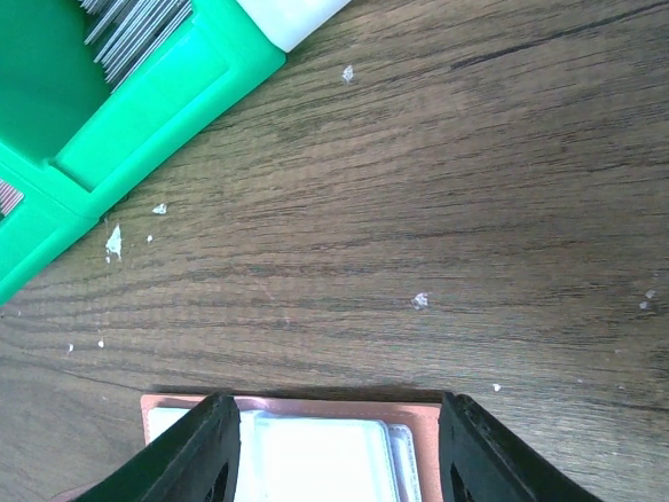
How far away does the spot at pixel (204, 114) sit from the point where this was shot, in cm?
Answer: Approximately 16.5 centimeters.
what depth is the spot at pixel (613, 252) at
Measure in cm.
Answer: Depth: 12.0 centimeters.
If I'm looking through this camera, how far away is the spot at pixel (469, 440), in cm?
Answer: Maybe 7.4 centimeters.
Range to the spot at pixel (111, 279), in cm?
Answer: 24.5 centimeters or so.
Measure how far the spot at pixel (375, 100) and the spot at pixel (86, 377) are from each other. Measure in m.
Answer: Best guess: 0.228 meters.
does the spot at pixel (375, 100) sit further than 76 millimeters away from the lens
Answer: yes
